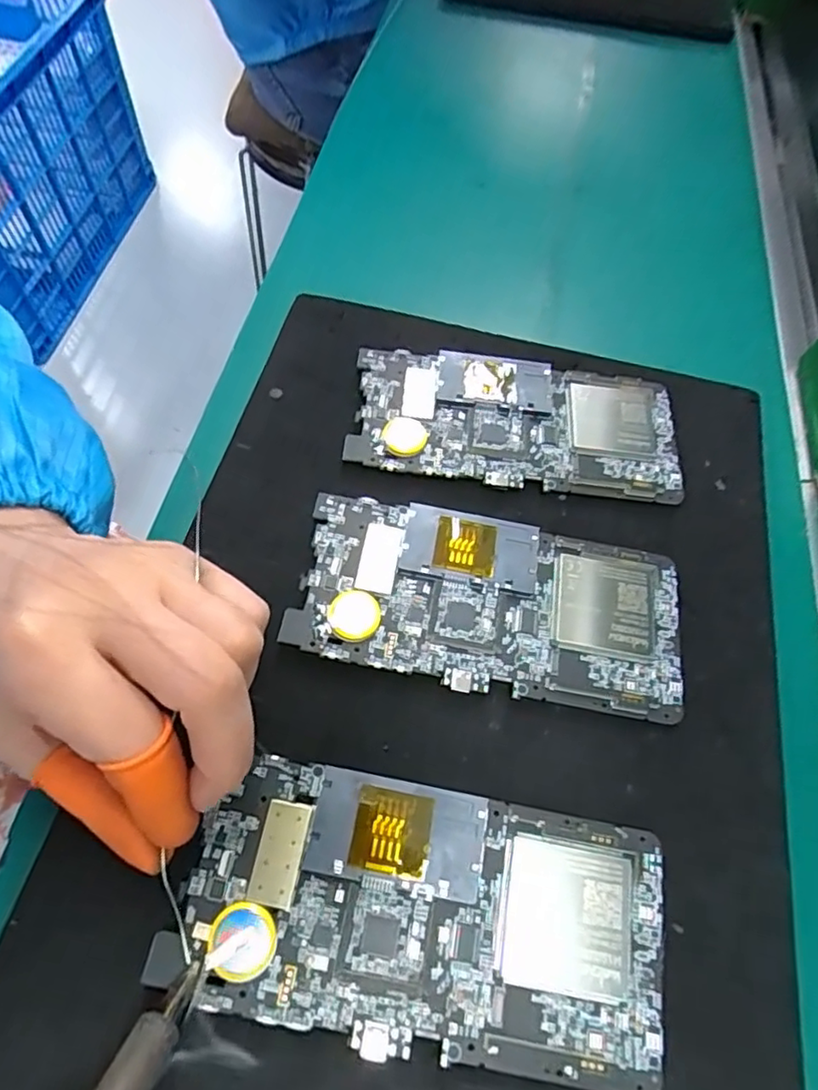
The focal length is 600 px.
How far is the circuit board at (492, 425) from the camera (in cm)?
28.3
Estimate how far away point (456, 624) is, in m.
0.237
